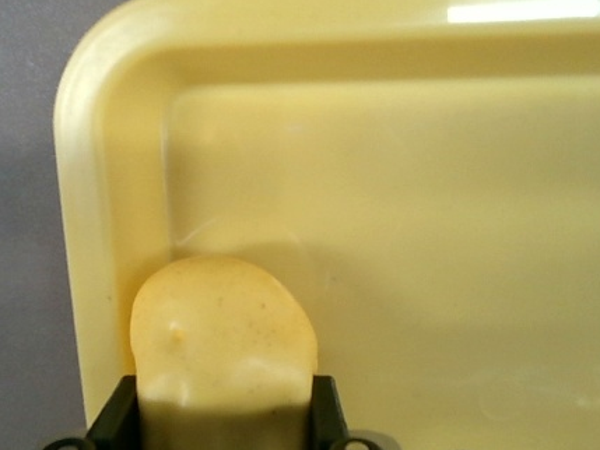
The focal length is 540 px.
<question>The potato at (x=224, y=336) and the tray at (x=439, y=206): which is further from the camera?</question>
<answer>the tray</answer>
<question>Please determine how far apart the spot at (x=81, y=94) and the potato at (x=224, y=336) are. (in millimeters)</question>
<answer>about 87 mm</answer>
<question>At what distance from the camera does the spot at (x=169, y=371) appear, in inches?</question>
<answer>about 5.4 in</answer>
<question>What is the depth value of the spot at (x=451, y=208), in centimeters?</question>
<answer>about 18.7 cm</answer>
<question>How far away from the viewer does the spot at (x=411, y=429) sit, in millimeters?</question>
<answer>about 203 mm</answer>
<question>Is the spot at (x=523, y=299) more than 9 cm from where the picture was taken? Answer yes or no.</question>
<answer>yes</answer>
